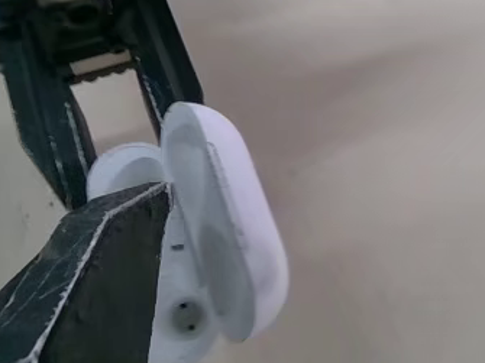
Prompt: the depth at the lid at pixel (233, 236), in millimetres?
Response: It's roughly 106 millimetres from the lens.

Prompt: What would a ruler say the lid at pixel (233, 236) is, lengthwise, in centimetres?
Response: Maybe 4.7 centimetres.

